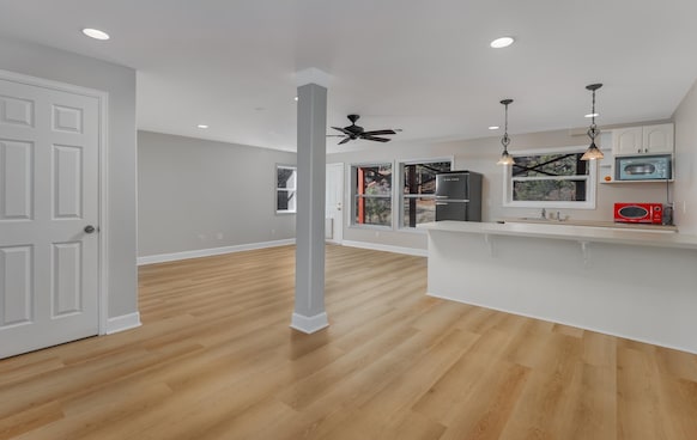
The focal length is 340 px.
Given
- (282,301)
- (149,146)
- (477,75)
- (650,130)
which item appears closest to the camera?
(477,75)

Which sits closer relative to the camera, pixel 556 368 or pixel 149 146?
pixel 556 368

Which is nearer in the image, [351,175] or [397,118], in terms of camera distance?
[397,118]

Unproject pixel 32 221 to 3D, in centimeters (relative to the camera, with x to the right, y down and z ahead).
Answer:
(-247, 1, 257)

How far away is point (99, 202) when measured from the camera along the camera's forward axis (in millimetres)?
2903

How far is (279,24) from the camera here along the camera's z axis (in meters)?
2.33

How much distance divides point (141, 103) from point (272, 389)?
390cm

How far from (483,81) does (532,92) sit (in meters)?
0.75

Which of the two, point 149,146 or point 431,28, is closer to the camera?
point 431,28

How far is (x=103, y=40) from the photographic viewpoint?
2532 mm

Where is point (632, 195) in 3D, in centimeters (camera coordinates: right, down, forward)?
(414, -36, 516)

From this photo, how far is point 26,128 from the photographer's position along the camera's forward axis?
2.52 metres

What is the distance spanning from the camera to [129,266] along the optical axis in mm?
3121

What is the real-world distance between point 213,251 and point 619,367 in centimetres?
655

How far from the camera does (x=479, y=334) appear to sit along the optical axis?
126 inches

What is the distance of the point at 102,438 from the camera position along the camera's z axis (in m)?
1.70

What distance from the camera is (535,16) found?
2.26 meters

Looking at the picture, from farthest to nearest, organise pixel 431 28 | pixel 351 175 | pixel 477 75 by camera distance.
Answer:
pixel 351 175 > pixel 477 75 > pixel 431 28

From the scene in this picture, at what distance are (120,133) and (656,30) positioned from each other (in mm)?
4252

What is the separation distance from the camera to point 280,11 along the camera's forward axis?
7.12ft

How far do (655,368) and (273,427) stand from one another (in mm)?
2824

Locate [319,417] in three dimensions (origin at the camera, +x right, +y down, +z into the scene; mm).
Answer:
(-171, 1127, 1928)

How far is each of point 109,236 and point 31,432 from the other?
1659 mm
